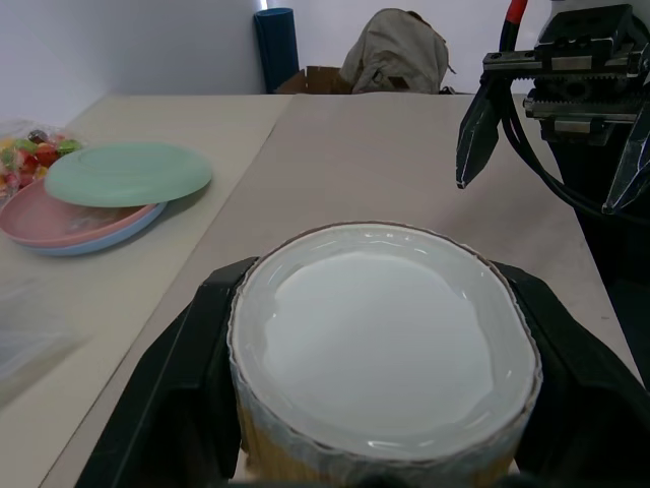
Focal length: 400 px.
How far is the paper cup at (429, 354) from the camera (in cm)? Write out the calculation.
Physical size: about 4.7 cm
Opposite edges: (229, 351), (538, 356)
Size in the image = sqrt((538 - 229)^2 + (356 - 351)^2) = 309 px
Depth = focal length * physical size / size in the image = 400 * 4.7 / 309 = 6.1 cm
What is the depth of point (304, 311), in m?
0.068
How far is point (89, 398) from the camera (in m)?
0.306
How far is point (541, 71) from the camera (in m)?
0.201
